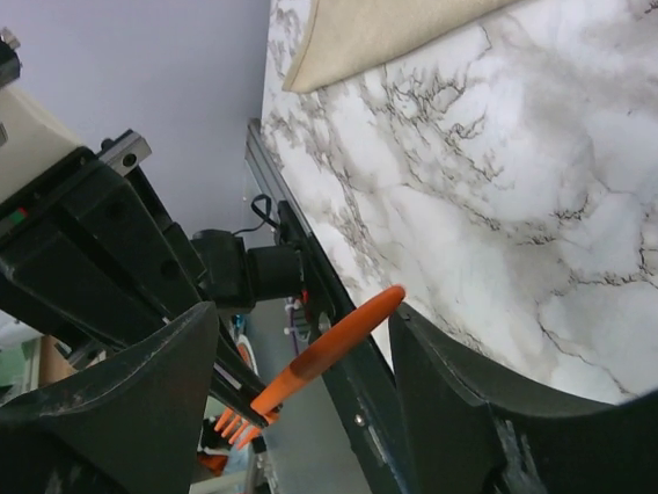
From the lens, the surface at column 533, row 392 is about 7.6 cm away.
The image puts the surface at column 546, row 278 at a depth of 22.4 cm.
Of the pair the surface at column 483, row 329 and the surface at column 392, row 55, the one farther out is the surface at column 392, row 55.
